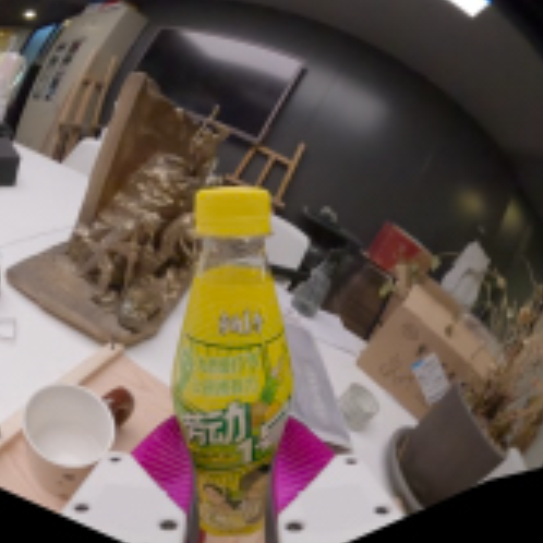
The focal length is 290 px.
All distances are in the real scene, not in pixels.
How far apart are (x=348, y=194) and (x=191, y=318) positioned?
7.722 feet

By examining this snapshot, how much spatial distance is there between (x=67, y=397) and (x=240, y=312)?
217 mm

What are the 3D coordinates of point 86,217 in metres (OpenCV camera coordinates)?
(-0.327, -0.108, 0.433)

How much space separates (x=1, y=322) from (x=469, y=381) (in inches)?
38.86

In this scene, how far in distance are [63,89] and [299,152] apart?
2350 mm

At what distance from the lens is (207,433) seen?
9.8cm

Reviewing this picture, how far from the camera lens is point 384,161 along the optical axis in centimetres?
215.0

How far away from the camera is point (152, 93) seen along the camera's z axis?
0.409m

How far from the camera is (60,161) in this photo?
204.5 cm

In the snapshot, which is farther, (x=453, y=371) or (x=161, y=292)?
(x=453, y=371)

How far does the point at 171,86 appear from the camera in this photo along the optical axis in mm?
2063

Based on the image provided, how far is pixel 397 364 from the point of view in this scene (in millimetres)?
692

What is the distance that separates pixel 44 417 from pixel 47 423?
1.3 centimetres

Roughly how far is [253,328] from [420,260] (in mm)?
2030

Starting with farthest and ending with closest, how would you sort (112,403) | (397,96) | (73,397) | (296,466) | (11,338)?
(397,96) → (11,338) → (112,403) → (73,397) → (296,466)

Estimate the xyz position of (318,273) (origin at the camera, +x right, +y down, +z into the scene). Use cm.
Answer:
(13.9, 0.3, 82.7)

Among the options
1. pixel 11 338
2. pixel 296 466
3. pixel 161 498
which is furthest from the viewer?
pixel 11 338

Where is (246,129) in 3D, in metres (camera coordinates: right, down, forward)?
(-0.166, -1.169, 2.129)

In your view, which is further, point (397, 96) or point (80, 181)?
point (397, 96)

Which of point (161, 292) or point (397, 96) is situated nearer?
point (161, 292)

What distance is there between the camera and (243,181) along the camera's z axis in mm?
2339

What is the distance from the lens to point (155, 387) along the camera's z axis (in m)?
0.351

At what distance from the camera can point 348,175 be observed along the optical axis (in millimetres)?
2219
